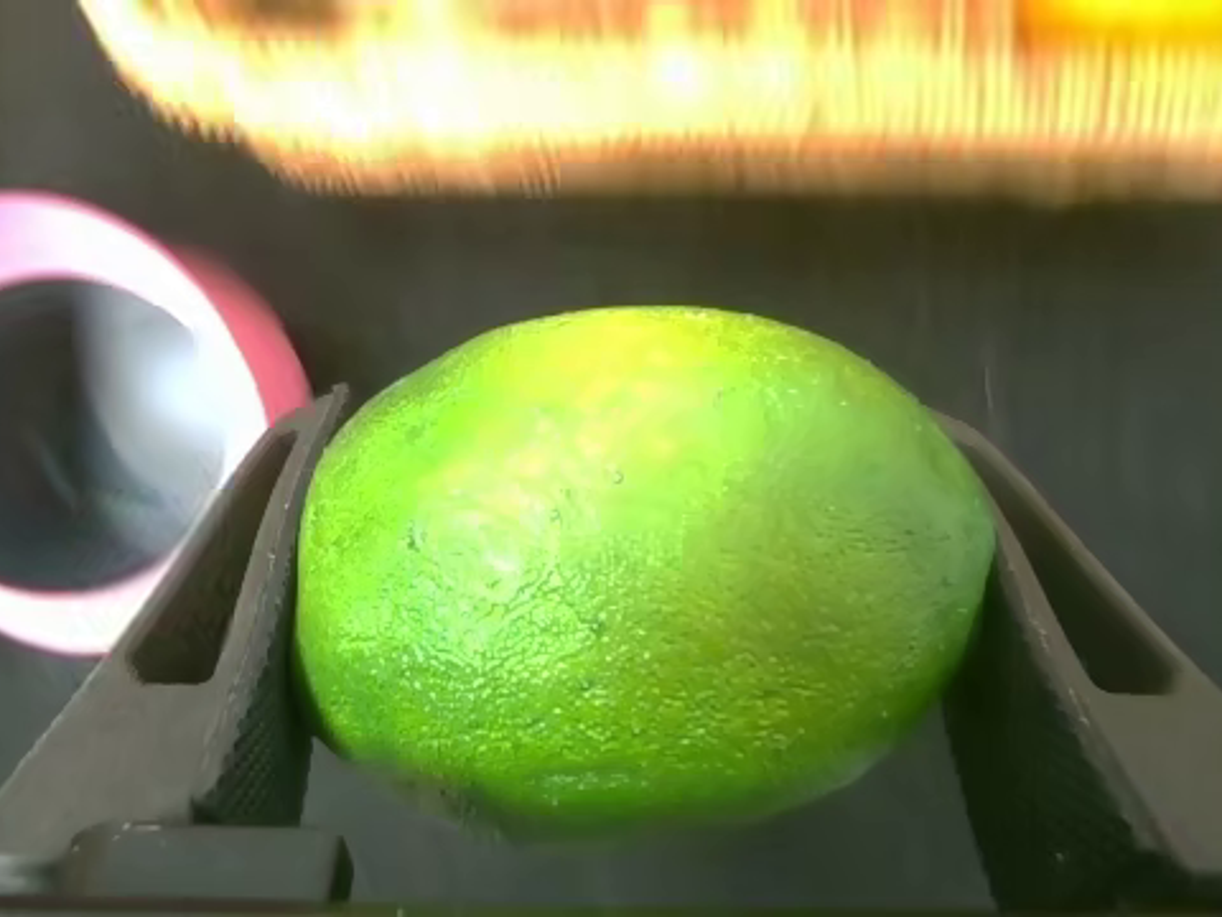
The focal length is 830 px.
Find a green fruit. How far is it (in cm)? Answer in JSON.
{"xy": [647, 538], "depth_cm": 7.7}
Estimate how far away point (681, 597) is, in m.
0.08
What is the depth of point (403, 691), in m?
0.08
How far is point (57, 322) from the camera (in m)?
0.21
